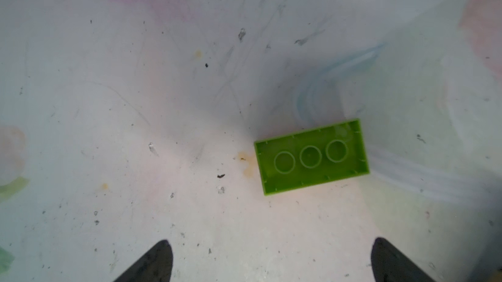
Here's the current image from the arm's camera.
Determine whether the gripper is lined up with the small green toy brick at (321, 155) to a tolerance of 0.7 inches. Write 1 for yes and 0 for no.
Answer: 0
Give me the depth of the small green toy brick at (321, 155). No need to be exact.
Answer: About 5 inches.
